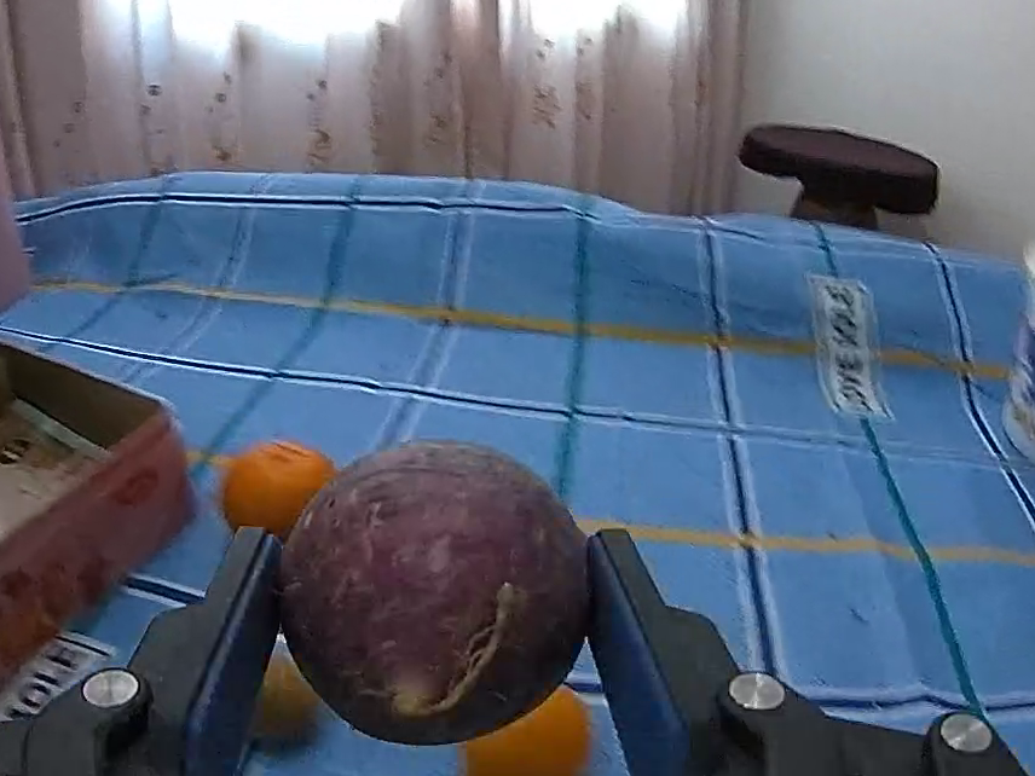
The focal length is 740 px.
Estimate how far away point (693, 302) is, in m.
0.402
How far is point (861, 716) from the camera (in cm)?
18.1
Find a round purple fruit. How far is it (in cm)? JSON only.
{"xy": [434, 592], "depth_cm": 9.3}
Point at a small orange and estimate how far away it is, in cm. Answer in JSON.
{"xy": [528, 752], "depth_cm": 16.7}
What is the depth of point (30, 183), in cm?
102.9
